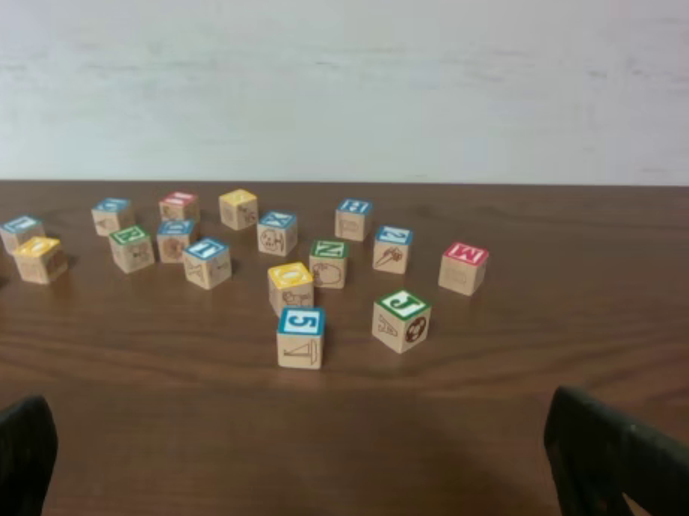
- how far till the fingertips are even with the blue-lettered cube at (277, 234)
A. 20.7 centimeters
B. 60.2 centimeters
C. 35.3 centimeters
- C
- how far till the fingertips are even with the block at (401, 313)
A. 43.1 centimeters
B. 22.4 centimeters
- B
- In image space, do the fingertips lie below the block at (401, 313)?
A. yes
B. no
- A
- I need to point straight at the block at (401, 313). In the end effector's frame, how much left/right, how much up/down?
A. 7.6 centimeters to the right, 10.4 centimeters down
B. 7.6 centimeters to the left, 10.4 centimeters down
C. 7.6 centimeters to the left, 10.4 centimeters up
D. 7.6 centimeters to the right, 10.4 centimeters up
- A
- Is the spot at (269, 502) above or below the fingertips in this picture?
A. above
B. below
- B
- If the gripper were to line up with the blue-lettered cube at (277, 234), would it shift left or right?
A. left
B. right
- A
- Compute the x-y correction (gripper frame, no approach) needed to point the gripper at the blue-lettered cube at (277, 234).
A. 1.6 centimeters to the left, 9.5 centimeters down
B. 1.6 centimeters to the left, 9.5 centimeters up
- A
